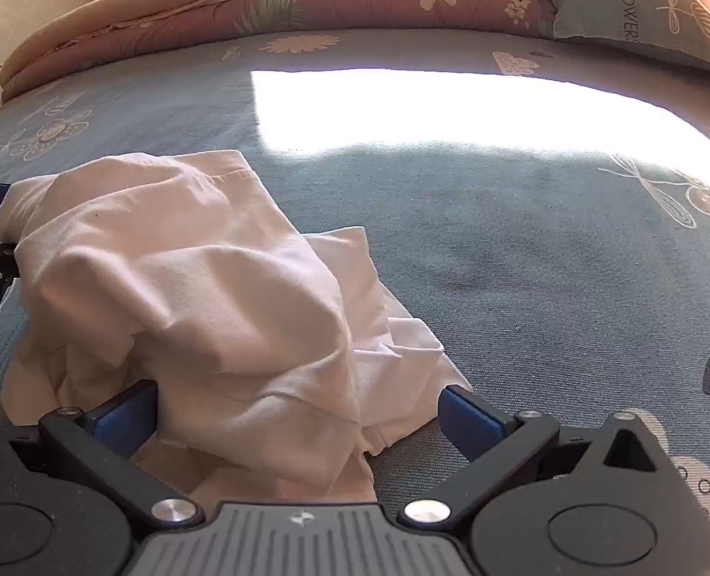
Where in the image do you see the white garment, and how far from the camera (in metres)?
[201, 295], 0.124 metres

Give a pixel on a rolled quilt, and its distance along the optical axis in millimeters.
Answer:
(292, 0), 784 millimeters

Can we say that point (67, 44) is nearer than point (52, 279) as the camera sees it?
No

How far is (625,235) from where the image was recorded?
281 millimetres

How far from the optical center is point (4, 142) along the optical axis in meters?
0.61

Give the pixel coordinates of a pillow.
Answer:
(651, 14)

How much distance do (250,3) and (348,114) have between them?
0.61 meters

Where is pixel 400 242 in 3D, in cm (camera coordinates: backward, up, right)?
(-29.2, 3.1, 3.1)

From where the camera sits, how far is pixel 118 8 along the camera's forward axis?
0.85 metres

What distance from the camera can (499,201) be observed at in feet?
1.04

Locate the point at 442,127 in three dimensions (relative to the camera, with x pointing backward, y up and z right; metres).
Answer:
(-0.413, 0.162, 0.092)

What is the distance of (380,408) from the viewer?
165 millimetres

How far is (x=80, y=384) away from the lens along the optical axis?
0.13m

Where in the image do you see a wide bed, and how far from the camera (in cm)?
(519, 247), 28.0 cm

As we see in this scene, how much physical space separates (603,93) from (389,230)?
0.44m

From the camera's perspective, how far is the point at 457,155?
1.219 feet

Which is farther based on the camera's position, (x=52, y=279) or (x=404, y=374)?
(x=404, y=374)

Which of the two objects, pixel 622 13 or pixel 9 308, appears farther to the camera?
pixel 622 13

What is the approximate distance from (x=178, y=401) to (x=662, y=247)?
0.34m

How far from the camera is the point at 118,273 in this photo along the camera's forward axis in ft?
0.39

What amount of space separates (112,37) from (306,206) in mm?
1036
